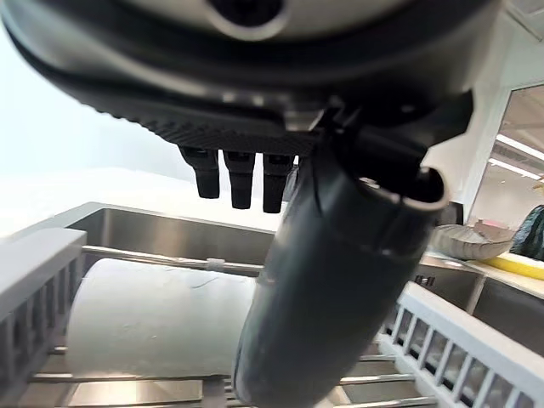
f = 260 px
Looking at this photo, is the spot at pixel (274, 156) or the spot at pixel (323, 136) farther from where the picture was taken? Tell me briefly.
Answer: The spot at pixel (274, 156) lies farther out.
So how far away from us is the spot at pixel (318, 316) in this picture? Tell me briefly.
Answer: Approximately 6.3 centimetres.
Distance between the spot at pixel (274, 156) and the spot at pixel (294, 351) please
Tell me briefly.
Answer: Roughly 7.8 centimetres.
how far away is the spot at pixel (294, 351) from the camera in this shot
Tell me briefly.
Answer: I'd estimate 7.0 centimetres.
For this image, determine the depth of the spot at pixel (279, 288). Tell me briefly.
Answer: I'd estimate 6.6 centimetres.
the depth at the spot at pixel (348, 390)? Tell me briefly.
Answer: 20.4 centimetres.
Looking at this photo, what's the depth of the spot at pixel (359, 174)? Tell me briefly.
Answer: Somewhere near 6.0 centimetres.
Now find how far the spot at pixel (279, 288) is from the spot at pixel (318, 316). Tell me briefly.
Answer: Around 1.2 centimetres, point to point.
